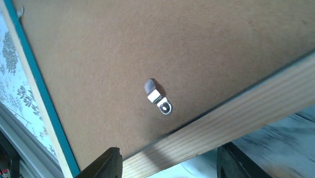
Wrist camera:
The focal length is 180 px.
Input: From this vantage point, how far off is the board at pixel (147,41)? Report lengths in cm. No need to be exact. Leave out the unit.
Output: 12
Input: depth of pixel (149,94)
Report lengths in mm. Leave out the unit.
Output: 113
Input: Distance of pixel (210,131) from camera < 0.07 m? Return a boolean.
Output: false
